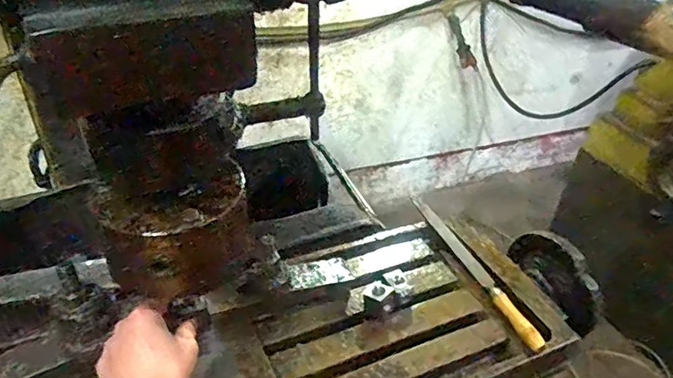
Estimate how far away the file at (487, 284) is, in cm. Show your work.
Edge pixels: (415, 197), (542, 350)
Physical size ≈ 25.4 cm
Size in the image = sqrt((542 - 415)^2 + (350 - 197)^2) = 199 px
Focal length ≈ 510 px
Distance = focal length * physical size / size in the image = 510 * 25.4 / 199 = 65.1 cm
